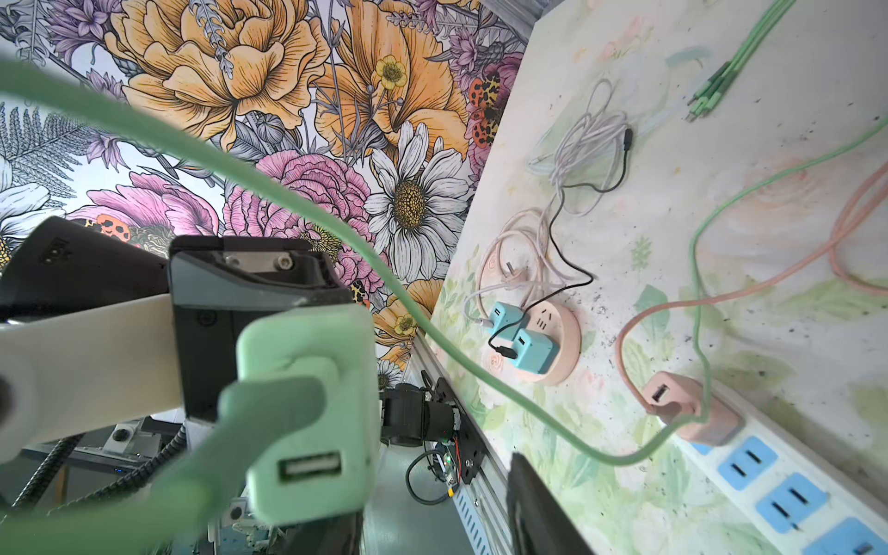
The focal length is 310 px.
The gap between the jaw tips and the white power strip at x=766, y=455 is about 9.3 in.
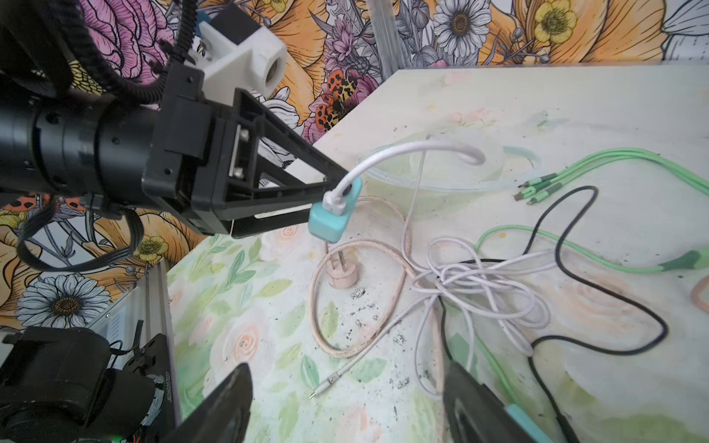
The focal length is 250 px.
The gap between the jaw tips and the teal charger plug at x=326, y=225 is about 3.4 in.
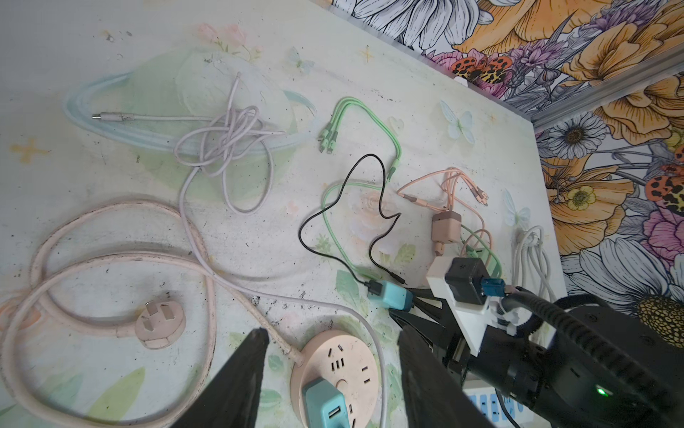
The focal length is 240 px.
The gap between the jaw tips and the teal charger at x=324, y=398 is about 6.7 in.
